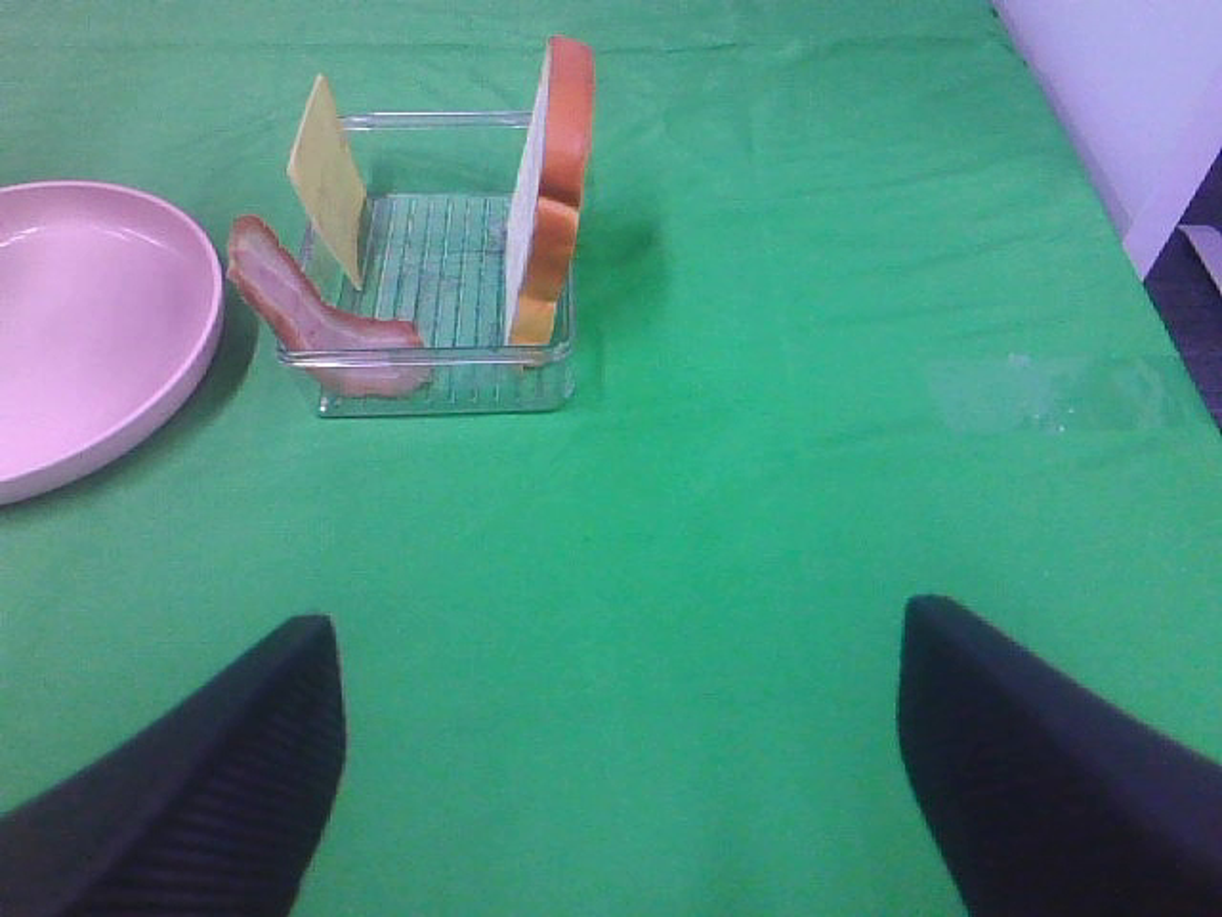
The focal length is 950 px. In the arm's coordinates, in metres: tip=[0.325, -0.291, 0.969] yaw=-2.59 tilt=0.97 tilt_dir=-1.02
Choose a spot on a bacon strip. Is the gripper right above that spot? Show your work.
Bacon strip: pixel (264, 272)
Where the gripper would land: below the picture
Error right in the picture ≈ -0.145 m
Error up in the picture ≈ 0.250 m
Picture right, in the arm's axes = (cos(yaw), sin(yaw)) = (cos(-2.59), sin(-2.59)) = (-0.852, -0.524)
Picture up, in the arm's axes = (-sin(yaw), cos(yaw)) = (0.524, -0.852)
Move = error right × picture right + error up × picture up = -0.145 × (-0.852, -0.524) + 0.250 × (0.524, -0.852) = (0.255, -0.137) m
Goal = tip + move = (0.325, -0.291) + (0.255, -0.137) = (0.580, -0.428) m
Length of the move = √(0.255² + (-0.137)²) = 0.289 m
Lined up (within 0.02 m)? 0.289 ≥ 0.02, so no
